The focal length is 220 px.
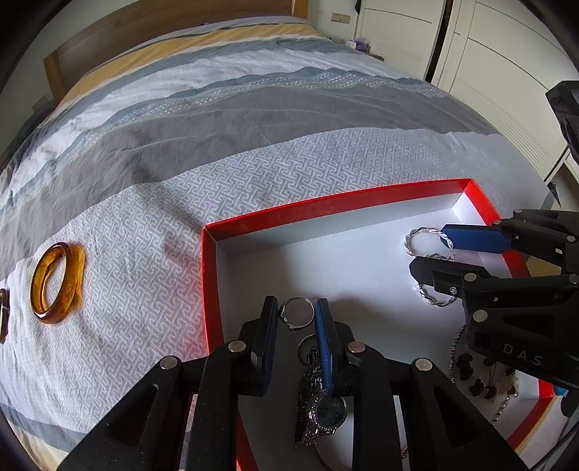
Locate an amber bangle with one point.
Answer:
(56, 283)

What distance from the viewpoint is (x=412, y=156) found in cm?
18.5

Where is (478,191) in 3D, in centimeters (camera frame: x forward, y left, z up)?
(13.0, -14.9, 4.4)

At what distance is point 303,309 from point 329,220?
53mm

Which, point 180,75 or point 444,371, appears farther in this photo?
point 180,75

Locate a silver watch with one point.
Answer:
(320,409)

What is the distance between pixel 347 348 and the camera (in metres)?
0.074

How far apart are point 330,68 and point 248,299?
46.7cm

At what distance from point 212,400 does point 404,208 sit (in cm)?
15.0

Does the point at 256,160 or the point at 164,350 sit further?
the point at 256,160

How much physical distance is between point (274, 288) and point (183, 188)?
104 mm

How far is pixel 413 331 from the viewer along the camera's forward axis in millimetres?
112

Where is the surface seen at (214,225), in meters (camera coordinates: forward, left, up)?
(0.107, 0.041, 0.011)

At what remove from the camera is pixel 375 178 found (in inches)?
6.45

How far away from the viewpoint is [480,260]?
0.136 m

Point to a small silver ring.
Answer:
(297, 312)

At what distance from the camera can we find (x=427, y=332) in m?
0.111

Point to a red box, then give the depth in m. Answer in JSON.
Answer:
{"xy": [325, 204], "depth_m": 0.117}

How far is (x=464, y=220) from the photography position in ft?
0.496

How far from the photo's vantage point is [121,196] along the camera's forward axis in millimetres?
144

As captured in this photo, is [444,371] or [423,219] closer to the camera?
[444,371]
